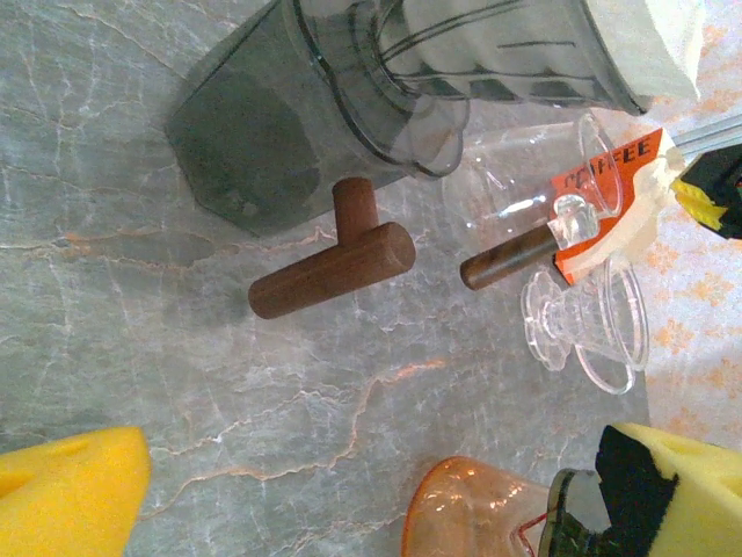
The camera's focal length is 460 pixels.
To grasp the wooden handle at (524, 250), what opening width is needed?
roughly 1.9 cm
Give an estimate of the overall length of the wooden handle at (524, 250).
roughly 6.3 cm
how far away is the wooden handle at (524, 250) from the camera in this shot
roughly 29.4 cm
